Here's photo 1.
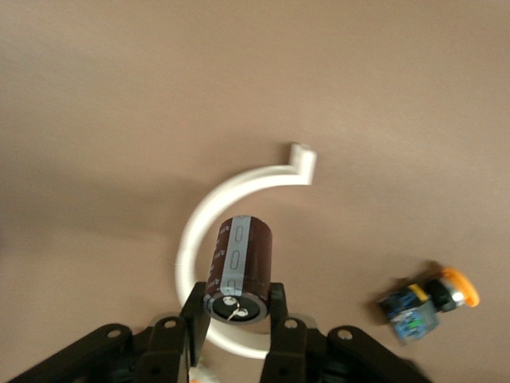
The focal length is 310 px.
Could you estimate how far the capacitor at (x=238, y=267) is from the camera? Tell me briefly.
The depth is 13.8 centimeters.
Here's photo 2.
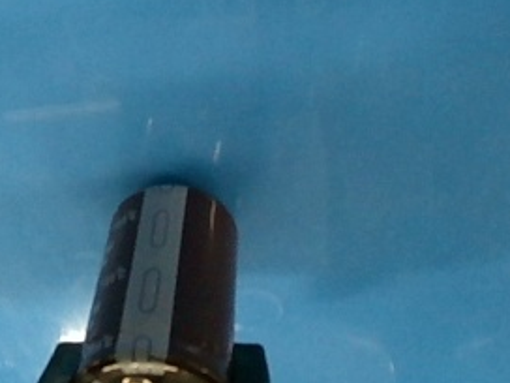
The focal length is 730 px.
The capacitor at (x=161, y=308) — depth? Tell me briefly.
About 13.9 centimeters from the camera.
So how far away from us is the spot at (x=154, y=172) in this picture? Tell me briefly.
It's 16.6 centimeters away.
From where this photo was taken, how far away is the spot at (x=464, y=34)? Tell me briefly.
I'd estimate 14.2 centimeters.
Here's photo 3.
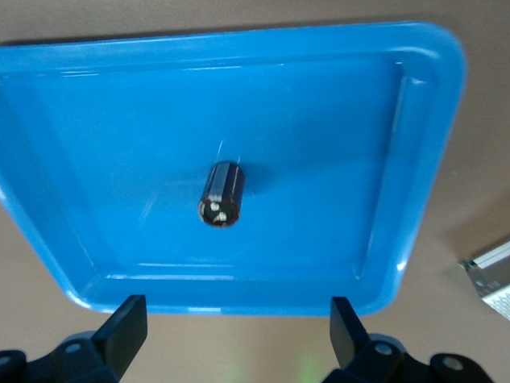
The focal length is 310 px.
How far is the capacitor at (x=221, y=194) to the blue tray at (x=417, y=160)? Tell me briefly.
~13.6 centimeters
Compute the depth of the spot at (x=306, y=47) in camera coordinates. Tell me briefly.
I'd estimate 17.3 centimeters.
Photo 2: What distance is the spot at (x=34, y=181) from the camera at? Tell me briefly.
About 16.8 centimeters from the camera.
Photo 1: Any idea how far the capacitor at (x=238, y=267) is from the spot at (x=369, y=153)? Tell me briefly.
That's roughly 16.6 centimeters.
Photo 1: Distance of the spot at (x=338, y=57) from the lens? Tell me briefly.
22.9 centimeters from the camera.
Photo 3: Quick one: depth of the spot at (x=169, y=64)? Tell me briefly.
I'd say 20.1 centimeters.
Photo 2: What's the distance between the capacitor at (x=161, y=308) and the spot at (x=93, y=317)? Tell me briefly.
Close to 1.7 centimeters.
